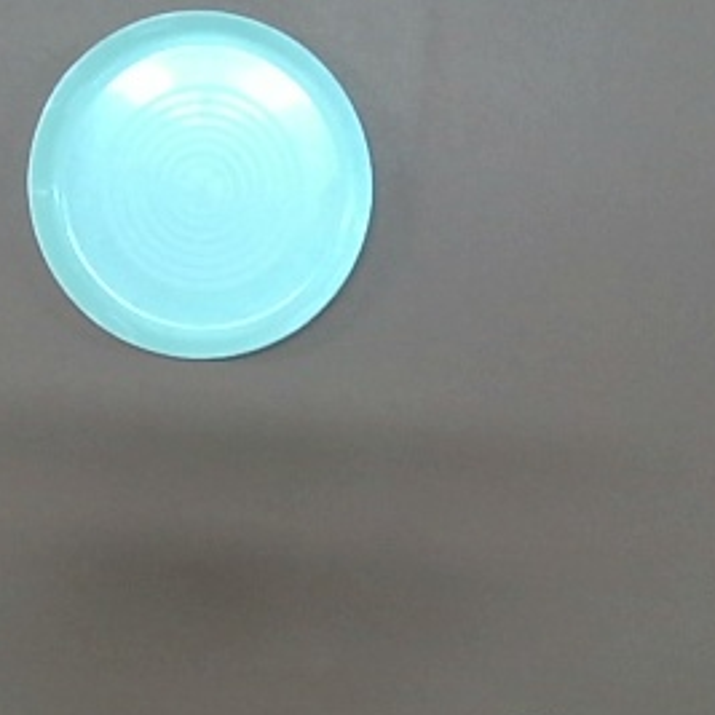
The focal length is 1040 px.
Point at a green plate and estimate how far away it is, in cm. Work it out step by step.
Position in the image: (202, 180)
Endpoints: (200, 12), (200, 360)
Span in pixels = 360 - 12 = 348 px
Actual span ≈ 19.0 cm
Distance from the camera = focal length · actual span / span in pixels = 1040 · 19.0 / 348 = 56.8 cm
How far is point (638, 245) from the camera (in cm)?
57.7
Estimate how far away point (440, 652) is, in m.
0.611
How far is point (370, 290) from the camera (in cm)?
58.3
